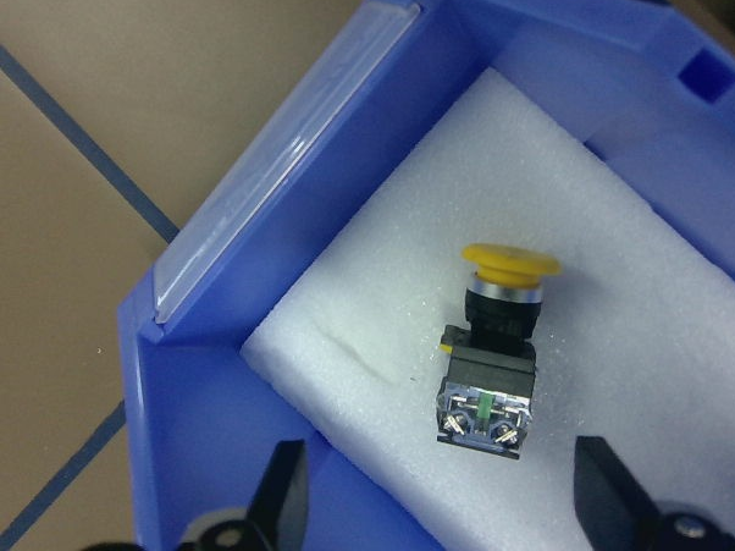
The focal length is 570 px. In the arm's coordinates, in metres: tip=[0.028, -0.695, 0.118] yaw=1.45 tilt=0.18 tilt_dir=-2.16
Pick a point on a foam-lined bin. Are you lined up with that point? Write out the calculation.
Foam-lined bin: pixel (639, 86)
Spot straight below the gripper: (451, 404)
Error right in the image ≈ 0.052 m
Error up in the image ≈ 0.100 m
Image right, in the arm's axes = (cos(yaw), sin(yaw)) = (cos(1.45), sin(1.45)) = (0.121, 0.993)
Image up, in the arm's axes = (-sin(yaw), cos(yaw)) = (-0.993, 0.121)
Move = error right × image right + error up × image up = 0.052 × (0.121, 0.993) + 0.100 × (-0.993, 0.121) = (-0.093, 0.064) m
New position = tip + move = (0.028, -0.695) + (-0.093, 0.064) = (-0.065, -0.631) m
Length of the move = √((-0.093)² + 0.064²) = 0.113 m
Lined up (within 0.02 m)? 0.113 ≥ 0.02, so no
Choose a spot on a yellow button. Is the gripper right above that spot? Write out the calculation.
Yellow button: pixel (508, 266)
Spot straight below the gripper: (451, 404)
Error right in the image ≈ 0.022 m
Error up in the image ≈ 0.053 m
Image right, in the arm's axes = (cos(yaw), sin(yaw)) = (cos(1.45), sin(1.45)) = (0.121, 0.993)
Image up, in the arm's axes = (-sin(yaw), cos(yaw)) = (-0.993, 0.121)
Move = error right × image right + error up × image up = 0.022 × (0.121, 0.993) + 0.053 × (-0.993, 0.121) = (-0.050, 0.028) m
New position = tip + move = (0.028, -0.695) + (-0.050, 0.028) = (-0.022, -0.667) m
Length of the move = √((-0.050)² + 0.028²) = 0.057 m
Lined up (within 0.02 m)? 0.057 ≥ 0.02, so no
